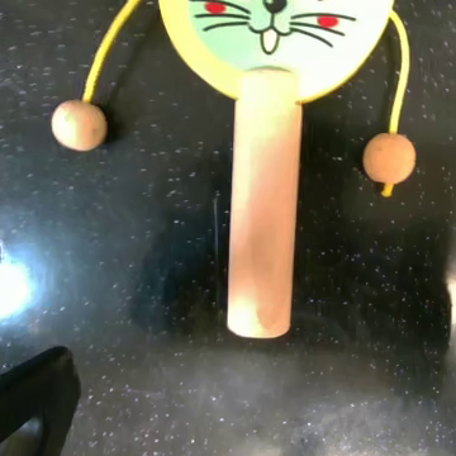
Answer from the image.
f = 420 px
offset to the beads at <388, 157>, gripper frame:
2 cm right, 5 cm up, 1 cm forward
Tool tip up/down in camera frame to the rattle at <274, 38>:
up
